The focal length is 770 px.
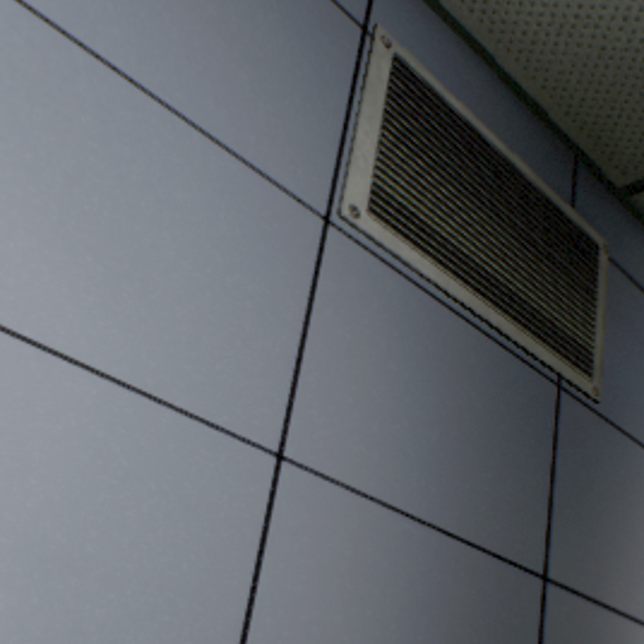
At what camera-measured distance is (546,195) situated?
2.13 metres

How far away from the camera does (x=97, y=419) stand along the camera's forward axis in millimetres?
1081

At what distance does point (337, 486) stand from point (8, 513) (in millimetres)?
610

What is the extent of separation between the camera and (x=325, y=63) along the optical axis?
5.41ft

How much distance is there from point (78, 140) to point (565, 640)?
1481 millimetres

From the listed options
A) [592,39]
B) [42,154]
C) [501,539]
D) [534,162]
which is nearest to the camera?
[42,154]

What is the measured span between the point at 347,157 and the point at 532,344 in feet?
2.18

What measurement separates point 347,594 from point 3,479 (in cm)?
65

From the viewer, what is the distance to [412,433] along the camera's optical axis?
5.09ft

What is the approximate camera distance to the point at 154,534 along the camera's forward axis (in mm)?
1093

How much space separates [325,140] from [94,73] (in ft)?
1.64

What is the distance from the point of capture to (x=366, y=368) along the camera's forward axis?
1506 millimetres

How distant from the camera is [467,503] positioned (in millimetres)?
1617

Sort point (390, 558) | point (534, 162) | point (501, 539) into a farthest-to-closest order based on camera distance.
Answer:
1. point (534, 162)
2. point (501, 539)
3. point (390, 558)

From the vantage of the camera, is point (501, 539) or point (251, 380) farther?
point (501, 539)

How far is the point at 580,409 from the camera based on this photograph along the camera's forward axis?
6.64 ft

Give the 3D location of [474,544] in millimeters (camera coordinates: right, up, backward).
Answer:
(317, -475, -1601)

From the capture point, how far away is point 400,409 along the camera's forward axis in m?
1.54

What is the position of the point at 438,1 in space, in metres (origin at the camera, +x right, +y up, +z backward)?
(0.26, 0.72, -1.95)

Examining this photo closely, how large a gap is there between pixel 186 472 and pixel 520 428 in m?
0.94

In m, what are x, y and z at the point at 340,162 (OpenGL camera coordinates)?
(0.03, 0.30, -1.60)

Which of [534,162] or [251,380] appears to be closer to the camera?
[251,380]

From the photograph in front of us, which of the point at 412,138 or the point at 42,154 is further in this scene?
the point at 412,138
